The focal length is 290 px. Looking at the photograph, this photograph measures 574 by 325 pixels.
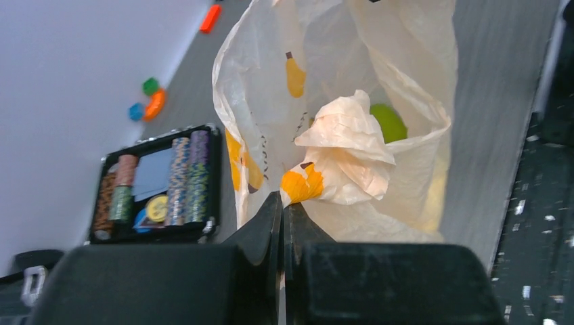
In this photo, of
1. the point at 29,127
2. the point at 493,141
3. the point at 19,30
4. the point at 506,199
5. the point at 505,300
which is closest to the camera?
the point at 505,300

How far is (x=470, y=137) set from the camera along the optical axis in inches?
15.70

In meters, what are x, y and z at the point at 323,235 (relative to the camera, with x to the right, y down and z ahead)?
(0.011, 0.022, 0.090)

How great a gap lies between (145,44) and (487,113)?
69.2cm

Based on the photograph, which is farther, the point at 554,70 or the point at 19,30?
the point at 19,30

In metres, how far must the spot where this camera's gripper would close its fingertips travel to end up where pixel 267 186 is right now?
0.014

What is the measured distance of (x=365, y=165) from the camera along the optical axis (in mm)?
140

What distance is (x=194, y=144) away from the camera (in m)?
0.540

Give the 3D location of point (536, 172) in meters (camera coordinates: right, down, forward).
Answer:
(0.305, 0.011, 0.354)

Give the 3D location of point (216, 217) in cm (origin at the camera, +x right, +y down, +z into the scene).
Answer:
(-12.0, 9.2, 49.7)

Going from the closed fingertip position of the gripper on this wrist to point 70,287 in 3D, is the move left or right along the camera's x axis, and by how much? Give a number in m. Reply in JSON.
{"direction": "left", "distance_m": 0.020}

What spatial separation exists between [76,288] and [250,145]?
12.8 cm

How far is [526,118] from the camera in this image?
1.248 feet

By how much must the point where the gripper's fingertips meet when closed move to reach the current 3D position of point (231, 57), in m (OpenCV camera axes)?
(-0.026, -0.075, 0.007)

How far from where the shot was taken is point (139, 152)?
0.614 m

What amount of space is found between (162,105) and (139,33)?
163 mm

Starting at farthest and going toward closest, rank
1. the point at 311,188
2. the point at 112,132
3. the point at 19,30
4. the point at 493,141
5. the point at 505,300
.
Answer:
1. the point at 112,132
2. the point at 19,30
3. the point at 493,141
4. the point at 505,300
5. the point at 311,188

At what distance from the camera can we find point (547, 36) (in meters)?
0.405

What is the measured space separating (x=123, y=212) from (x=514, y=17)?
2.430 feet

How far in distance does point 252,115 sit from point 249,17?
5.2 cm

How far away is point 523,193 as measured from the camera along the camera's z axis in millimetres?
351

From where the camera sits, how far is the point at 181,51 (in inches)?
28.81

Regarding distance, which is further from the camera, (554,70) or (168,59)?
(168,59)

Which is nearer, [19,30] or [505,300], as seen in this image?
[505,300]

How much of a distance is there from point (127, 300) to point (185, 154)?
54.4 centimetres

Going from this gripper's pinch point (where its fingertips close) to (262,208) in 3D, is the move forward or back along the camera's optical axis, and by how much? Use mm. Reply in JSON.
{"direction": "back", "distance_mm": 31}

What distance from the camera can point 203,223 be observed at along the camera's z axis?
480 mm
